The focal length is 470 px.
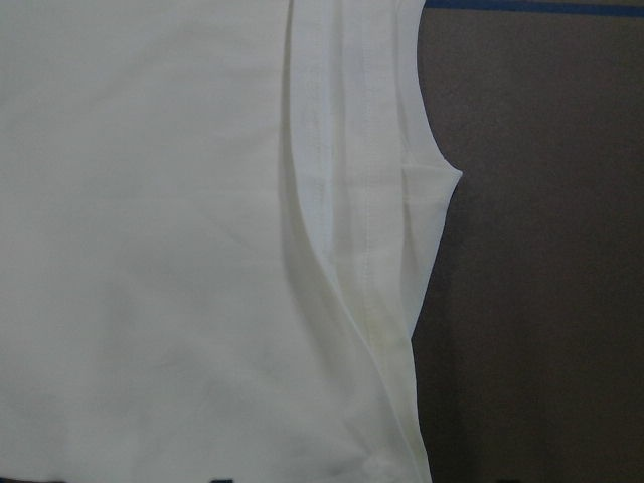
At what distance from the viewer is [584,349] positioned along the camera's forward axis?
0.23 meters

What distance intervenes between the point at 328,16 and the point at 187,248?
0.19 m

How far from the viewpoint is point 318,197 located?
26.1cm

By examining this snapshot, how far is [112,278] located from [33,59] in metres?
0.17

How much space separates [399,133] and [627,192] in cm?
13.3

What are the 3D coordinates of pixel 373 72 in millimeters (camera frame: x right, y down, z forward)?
(32, -107, 298)

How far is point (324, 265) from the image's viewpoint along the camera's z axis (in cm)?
24.4

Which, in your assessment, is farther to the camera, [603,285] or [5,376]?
[603,285]

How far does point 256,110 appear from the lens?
0.943 ft

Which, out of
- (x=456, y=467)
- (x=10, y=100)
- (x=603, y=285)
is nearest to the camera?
(x=456, y=467)

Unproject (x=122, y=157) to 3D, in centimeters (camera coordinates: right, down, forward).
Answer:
(-11.8, -4.9, 27.4)

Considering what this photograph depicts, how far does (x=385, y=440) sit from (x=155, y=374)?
0.363 ft

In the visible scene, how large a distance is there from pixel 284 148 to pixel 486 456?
7.52 inches

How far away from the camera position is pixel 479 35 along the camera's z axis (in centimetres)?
31.4

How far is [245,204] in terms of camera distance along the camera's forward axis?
260 millimetres

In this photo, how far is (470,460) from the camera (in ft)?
0.68

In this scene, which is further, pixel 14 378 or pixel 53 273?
pixel 53 273

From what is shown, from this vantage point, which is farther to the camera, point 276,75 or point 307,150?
point 276,75

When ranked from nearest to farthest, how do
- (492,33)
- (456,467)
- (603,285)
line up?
(456,467) → (603,285) → (492,33)

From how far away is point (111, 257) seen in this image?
9.67 inches

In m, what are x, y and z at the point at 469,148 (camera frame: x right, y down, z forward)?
(0.087, -0.054, 0.277)

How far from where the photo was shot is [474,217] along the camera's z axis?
0.26 m

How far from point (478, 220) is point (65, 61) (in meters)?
0.28
